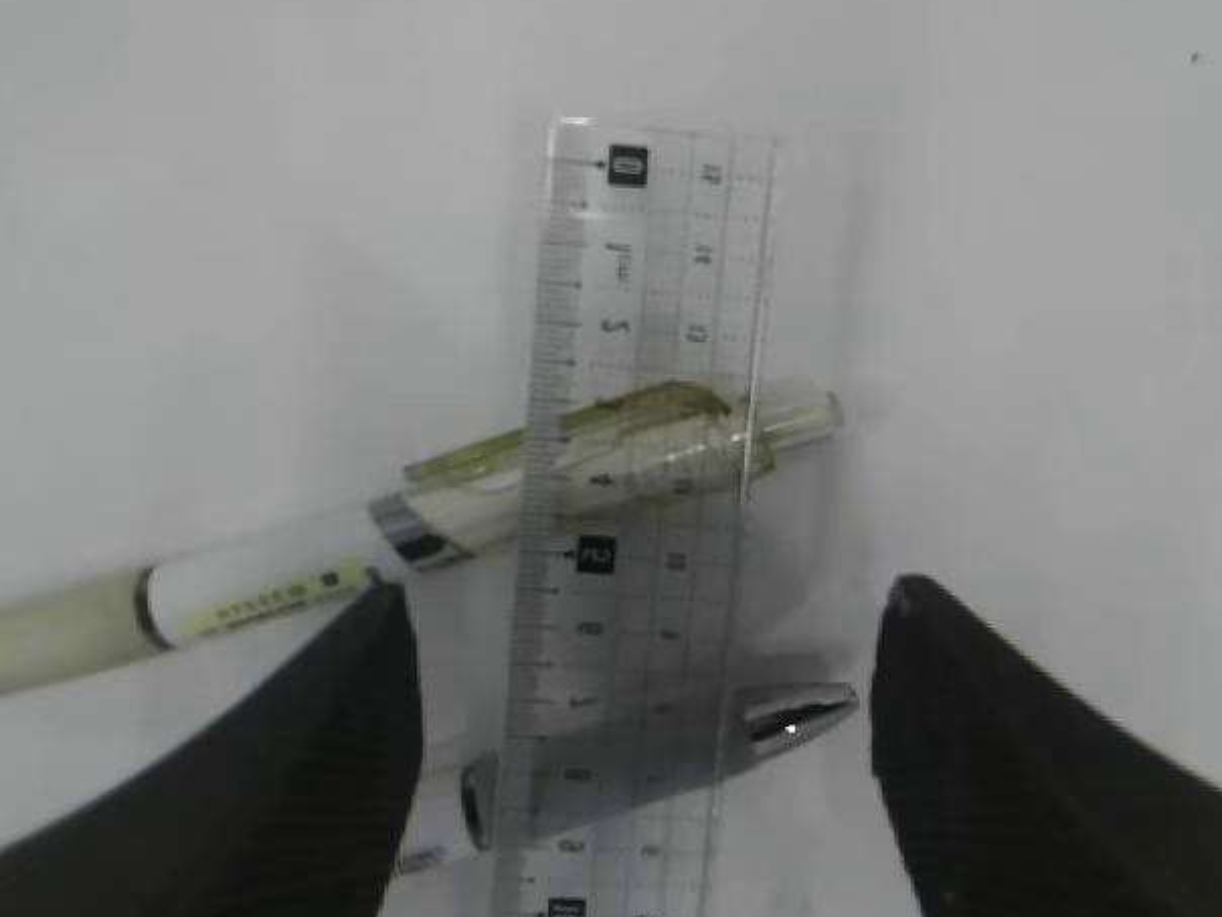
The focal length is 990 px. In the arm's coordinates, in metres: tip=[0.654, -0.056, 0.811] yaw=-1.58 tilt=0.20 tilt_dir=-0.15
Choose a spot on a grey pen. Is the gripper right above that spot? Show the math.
Grey pen: at (775, 721)
Spot straight below the gripper: (636, 561)
Offset right in the picture ≈ 0.019 m
Offset up in the picture ≈ -0.023 m
Picture right, in the arm's axes = (cos(yaw), sin(yaw)) = (cos(-1.58), sin(-1.58)) = (-0.009, -1.000)
Picture up, in the arm's axes = (-sin(yaw), cos(yaw)) = (1.000, -0.009)
Move = offset right · picture right + offset up · picture up = 0.019 · (-0.009, -1.000) + (-0.023) · (1.000, -0.009) = (-0.023, -0.019) m
Target = tip + move = (0.654, -0.056) + (-0.023, -0.019) = (0.631, -0.075) m
Distance to move = √((-0.023)² + (-0.019)²) = 0.030 m
Lined up (within 0.02 m)? 0.030 ≥ 0.02, so no
